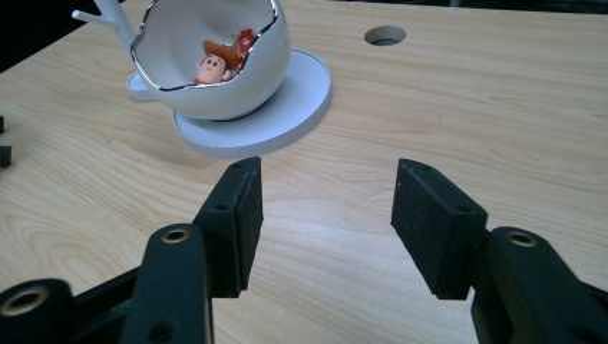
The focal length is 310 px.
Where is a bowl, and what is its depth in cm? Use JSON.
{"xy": [182, 23], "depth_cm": 30.8}
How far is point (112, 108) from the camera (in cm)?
37.4
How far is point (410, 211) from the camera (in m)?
0.093
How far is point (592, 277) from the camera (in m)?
0.178
